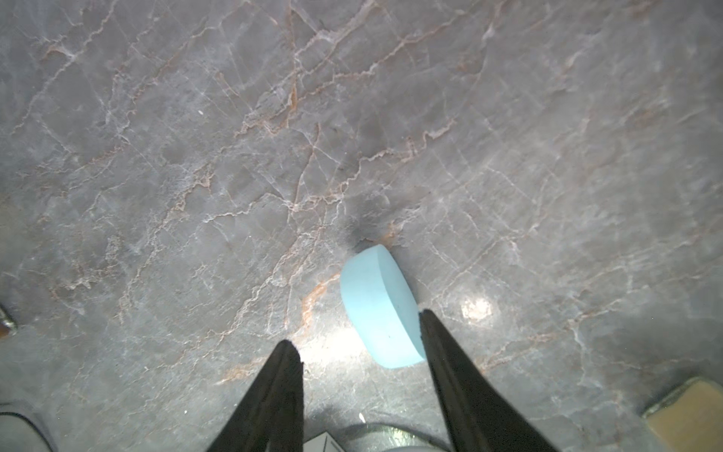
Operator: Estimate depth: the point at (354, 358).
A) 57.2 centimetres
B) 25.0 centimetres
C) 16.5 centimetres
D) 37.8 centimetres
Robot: C) 16.5 centimetres
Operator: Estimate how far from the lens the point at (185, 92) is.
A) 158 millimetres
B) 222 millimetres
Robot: A) 158 millimetres
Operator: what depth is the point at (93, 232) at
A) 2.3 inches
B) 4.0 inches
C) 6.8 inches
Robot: C) 6.8 inches
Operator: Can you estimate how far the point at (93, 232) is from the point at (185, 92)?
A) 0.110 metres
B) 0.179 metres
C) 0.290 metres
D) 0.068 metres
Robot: A) 0.110 metres
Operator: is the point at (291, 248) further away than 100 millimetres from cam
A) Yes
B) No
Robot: A) Yes
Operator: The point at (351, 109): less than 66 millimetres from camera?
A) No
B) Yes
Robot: A) No
